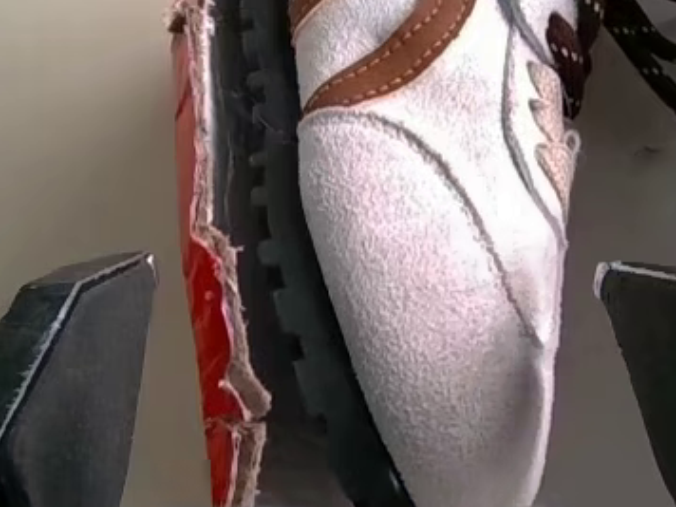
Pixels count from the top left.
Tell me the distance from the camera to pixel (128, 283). 9.4cm.
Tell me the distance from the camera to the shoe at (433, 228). 11.4cm.
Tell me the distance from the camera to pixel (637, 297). 9.7cm.
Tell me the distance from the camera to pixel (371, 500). 10.4cm.
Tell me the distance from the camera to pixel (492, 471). 10.6cm.
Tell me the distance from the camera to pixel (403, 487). 10.4cm.
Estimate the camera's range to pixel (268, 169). 12.9cm.
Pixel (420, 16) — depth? 13.3cm.
